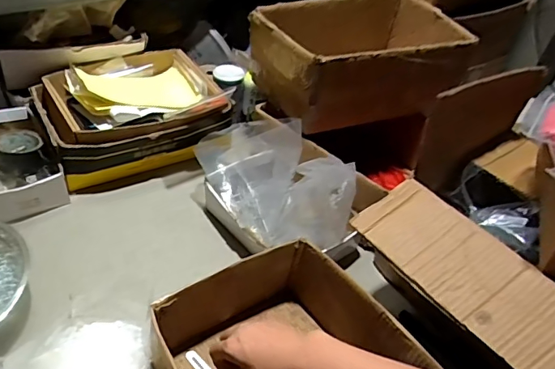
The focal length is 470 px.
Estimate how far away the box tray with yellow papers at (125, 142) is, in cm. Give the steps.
Edges: (55, 149), (227, 95)
Physical span ≈ 36.0 cm
Span in the image = √((227 - 55)² + (149 - 95)²) = 180 px
Distance from the camera = focal length × physical span / span in the image = 470 × 36.0 / 180 = 94.0 cm
